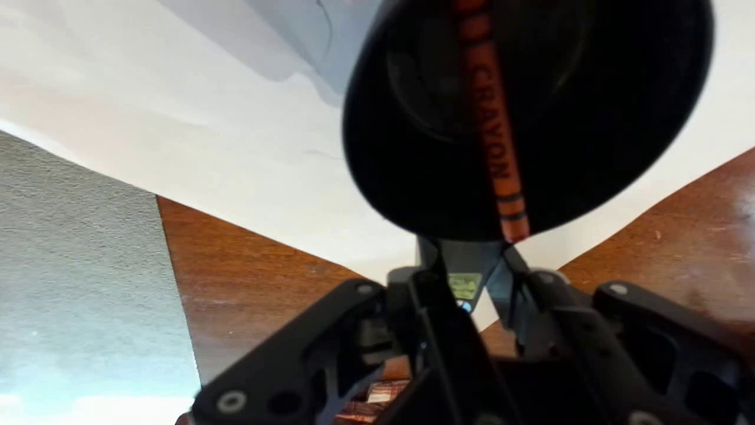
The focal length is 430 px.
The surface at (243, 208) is 0.000 metres above the work surface.
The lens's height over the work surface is 0.143 metres.
